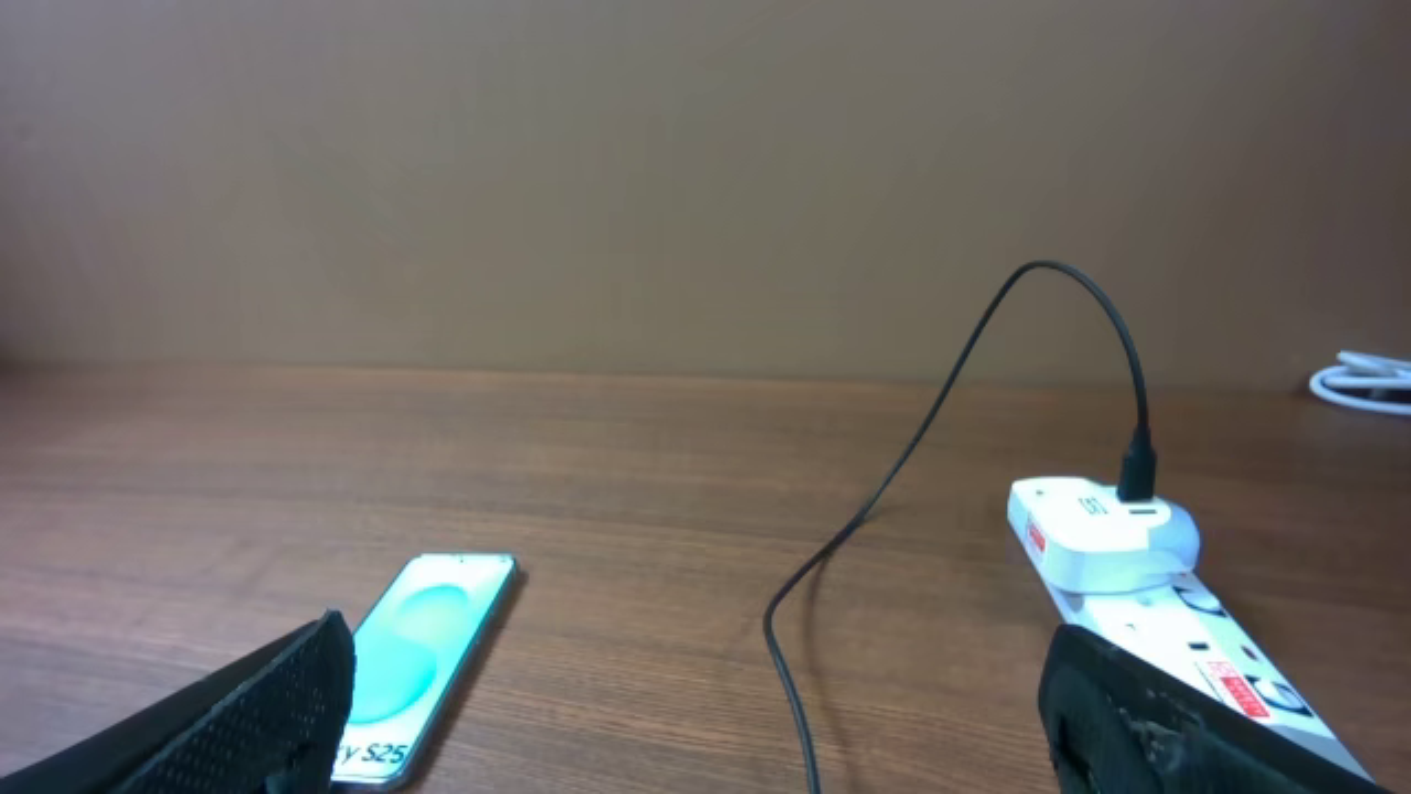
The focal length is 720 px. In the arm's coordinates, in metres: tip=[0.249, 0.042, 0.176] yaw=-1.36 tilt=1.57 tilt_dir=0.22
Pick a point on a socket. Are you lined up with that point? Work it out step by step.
Socket: at (1147, 561)
Going straight down, the gripper lands: below the image
Offset right in the image ~ 0.195 m
Offset up in the image ~ 0.195 m
Image right, in the arm's axes = (cos(yaw), sin(yaw)) = (cos(-1.36), sin(-1.36)) = (0.209, -0.978)
Image up, in the arm's axes = (-sin(yaw), cos(yaw)) = (0.978, 0.209)
Move = offset right * image right + offset up * image up = 0.195 * (0.209, -0.978) + 0.195 * (0.978, 0.209) = (0.231, -0.150) m
New position = tip + move = (0.249, 0.042) + (0.231, -0.150) = (0.480, -0.108) m
Length of the move = sqrt(0.231**2 + (-0.150)**2) = 0.275 m
Lined up (within 0.02 m)? 0.275 >= 0.02, so no
